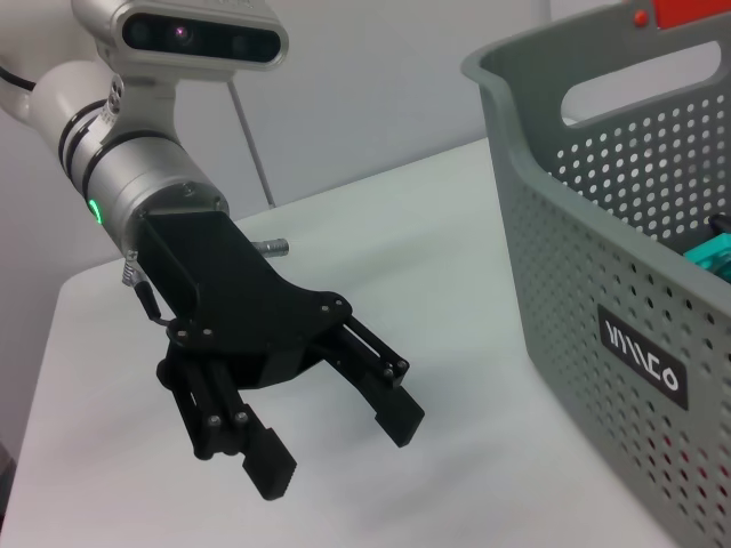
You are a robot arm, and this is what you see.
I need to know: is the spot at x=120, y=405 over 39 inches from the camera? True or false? false
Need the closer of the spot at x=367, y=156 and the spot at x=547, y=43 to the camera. the spot at x=547, y=43
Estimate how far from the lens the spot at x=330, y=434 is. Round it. 17 inches
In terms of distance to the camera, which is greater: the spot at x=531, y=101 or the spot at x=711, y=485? the spot at x=531, y=101
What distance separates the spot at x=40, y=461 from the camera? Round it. 19 inches
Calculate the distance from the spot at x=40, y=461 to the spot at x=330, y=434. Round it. 8 inches
